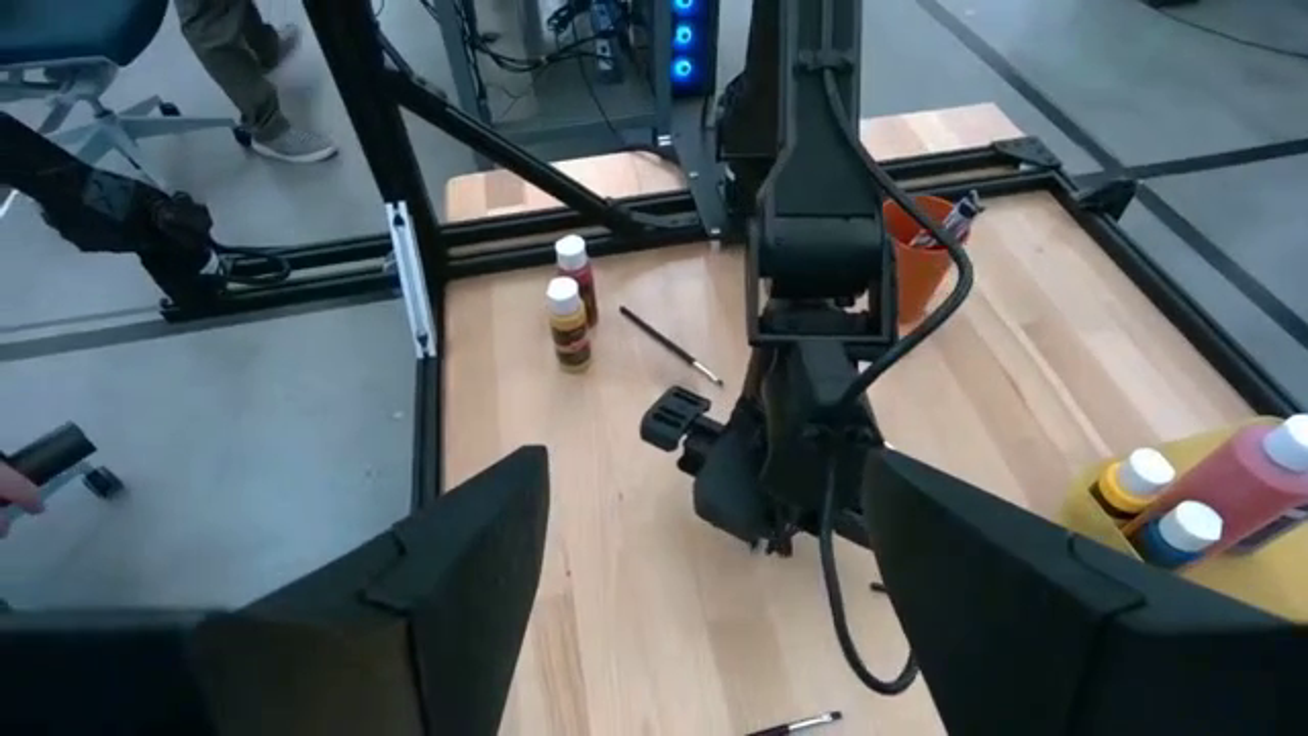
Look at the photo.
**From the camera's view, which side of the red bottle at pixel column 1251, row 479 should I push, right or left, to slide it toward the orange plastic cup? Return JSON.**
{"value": "right"}

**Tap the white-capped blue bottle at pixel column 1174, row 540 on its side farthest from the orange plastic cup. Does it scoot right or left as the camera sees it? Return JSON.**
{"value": "left"}

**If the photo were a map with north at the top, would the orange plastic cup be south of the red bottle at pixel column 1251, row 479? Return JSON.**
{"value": "no"}

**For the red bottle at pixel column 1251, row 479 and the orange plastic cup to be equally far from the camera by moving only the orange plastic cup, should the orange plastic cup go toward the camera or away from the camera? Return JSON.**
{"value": "toward the camera"}

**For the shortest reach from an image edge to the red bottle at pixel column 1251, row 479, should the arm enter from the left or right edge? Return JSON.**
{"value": "right"}

